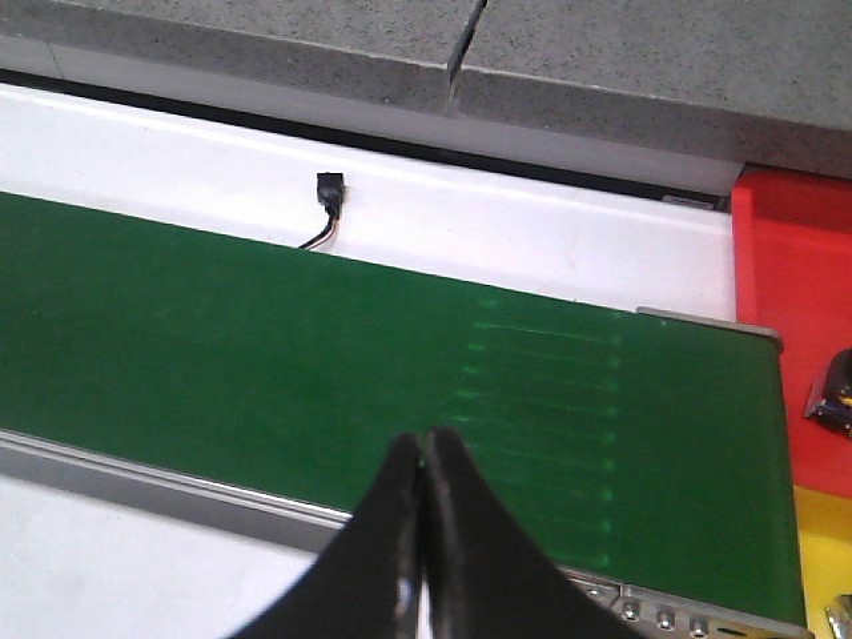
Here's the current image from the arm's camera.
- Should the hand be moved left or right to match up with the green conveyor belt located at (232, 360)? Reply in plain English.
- Relative to my fingers, the green conveyor belt located at (232, 360) is on my left.
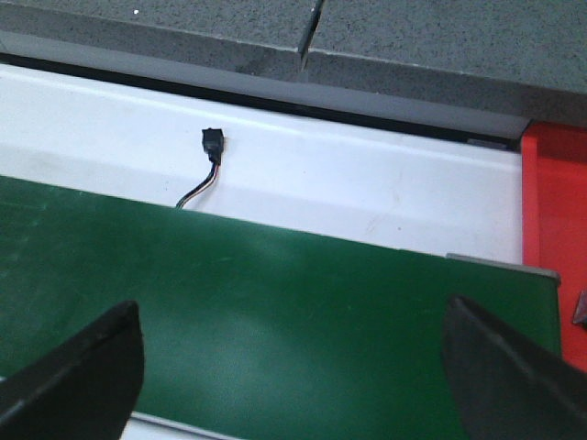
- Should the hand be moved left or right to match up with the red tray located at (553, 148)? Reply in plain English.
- Relative to my fingers, the red tray located at (553, 148) is on my right.
